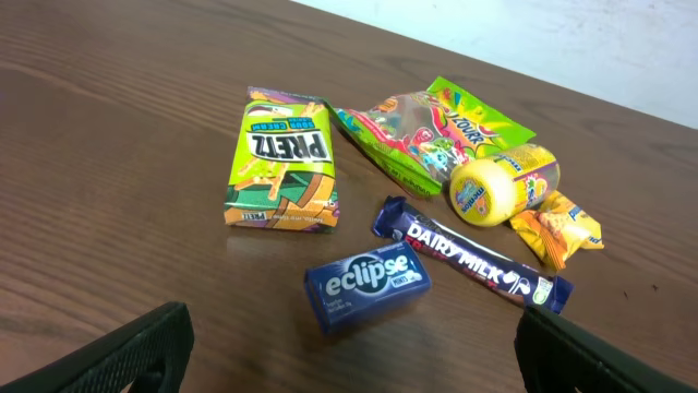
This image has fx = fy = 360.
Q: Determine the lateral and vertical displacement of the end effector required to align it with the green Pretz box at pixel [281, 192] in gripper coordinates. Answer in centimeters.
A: 4.8 cm to the left and 3.4 cm down
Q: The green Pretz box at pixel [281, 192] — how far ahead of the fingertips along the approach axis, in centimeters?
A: 15.3 cm
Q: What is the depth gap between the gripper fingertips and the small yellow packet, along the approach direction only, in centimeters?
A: 16.6 cm
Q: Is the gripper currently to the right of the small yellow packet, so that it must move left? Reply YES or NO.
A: NO
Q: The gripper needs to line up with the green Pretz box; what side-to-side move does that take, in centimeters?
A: 4.8 cm to the left
